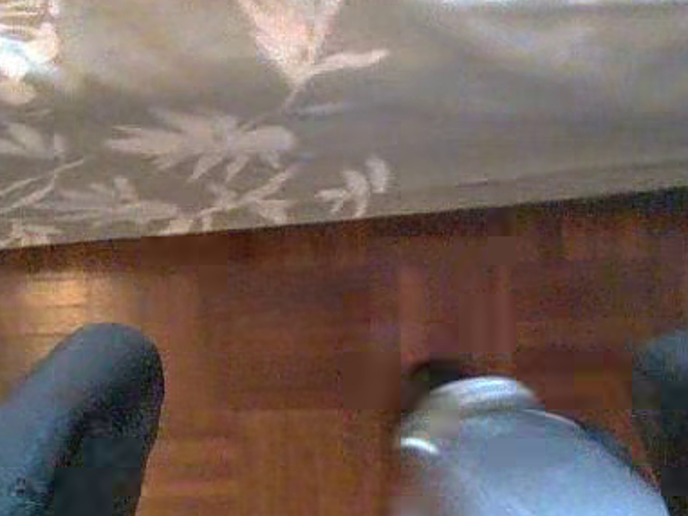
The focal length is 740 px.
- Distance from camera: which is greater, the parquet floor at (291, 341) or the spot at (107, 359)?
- The parquet floor at (291, 341)
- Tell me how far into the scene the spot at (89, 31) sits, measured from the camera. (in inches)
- Roughly 9.3 in
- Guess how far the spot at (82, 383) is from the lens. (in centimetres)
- Roughly 7.8 cm
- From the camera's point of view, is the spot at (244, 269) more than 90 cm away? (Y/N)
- N
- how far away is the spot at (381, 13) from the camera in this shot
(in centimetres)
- Roughly 23.0 cm
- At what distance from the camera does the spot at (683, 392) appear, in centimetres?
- Roughly 8.6 cm
